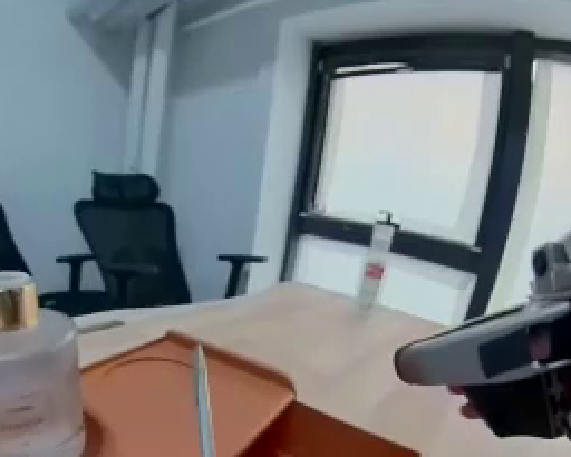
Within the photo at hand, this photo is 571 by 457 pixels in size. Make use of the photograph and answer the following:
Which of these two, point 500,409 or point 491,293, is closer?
point 500,409

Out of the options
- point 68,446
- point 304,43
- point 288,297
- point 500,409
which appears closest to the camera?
point 68,446

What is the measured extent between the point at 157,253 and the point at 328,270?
832 millimetres

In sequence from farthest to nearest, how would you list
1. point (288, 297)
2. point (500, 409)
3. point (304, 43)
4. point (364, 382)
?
point (304, 43) → point (288, 297) → point (364, 382) → point (500, 409)

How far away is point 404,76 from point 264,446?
1.651 metres

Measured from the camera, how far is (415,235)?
145.2 cm

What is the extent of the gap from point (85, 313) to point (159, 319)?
886mm

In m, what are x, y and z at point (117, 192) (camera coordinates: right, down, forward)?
(-0.738, -0.192, 1.429)

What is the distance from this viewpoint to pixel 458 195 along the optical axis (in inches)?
55.28

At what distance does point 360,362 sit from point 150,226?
4.204 ft

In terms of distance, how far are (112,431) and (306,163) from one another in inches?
65.27

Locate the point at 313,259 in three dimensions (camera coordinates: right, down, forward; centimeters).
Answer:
(14.3, 15.5, 174.8)

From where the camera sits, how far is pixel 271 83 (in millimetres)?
1553

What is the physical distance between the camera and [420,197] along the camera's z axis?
1.494 meters

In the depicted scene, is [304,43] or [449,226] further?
[304,43]

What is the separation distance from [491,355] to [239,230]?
1.492m

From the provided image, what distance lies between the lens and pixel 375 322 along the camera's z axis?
0.748 meters

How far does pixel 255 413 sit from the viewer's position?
0.678ft

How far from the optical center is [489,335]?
16.3 centimetres

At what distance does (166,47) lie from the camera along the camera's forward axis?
170.9cm

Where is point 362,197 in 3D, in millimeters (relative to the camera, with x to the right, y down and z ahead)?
(355, -149, 1642)

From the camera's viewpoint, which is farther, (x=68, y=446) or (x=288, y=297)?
(x=288, y=297)

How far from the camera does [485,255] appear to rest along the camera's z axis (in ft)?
4.103
